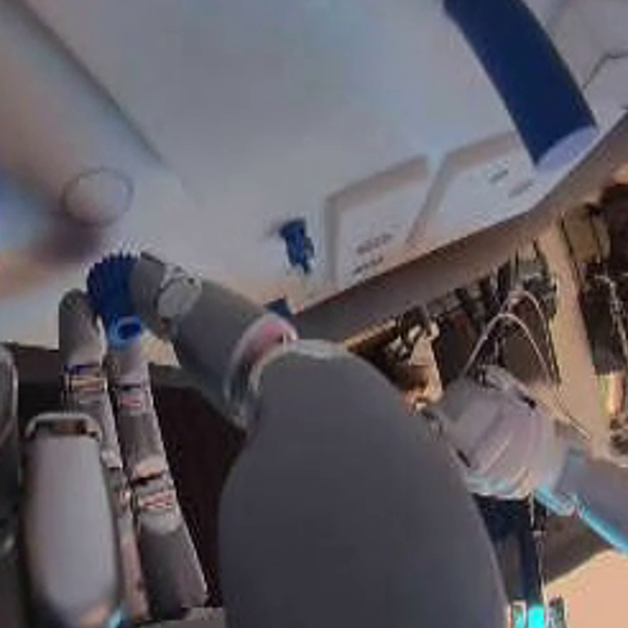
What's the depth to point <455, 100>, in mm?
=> 139 mm.
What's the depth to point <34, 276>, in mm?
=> 100 mm.
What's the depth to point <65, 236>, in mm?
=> 95 mm.
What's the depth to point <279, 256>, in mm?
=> 204 mm.
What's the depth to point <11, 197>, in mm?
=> 69 mm.
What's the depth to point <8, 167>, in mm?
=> 62 mm.
